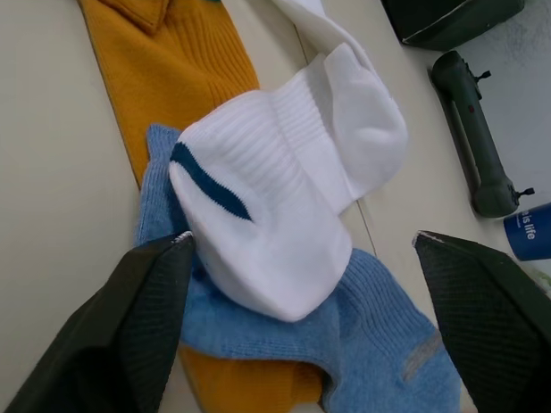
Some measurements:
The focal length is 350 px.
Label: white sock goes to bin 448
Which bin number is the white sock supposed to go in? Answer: Bin 448
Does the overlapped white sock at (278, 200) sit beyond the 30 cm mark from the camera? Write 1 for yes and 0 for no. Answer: 0
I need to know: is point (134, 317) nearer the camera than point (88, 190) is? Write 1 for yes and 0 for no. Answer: 1
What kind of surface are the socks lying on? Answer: They are lying on a smooth, pale cream or beige surface with a visible seam.
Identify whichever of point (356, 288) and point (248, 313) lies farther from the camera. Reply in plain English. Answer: The more distant is point (356, 288).
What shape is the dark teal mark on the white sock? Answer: Stripe
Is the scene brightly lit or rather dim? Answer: The lighting is soft and rather dim, with the dark gripper fingers in shadow.
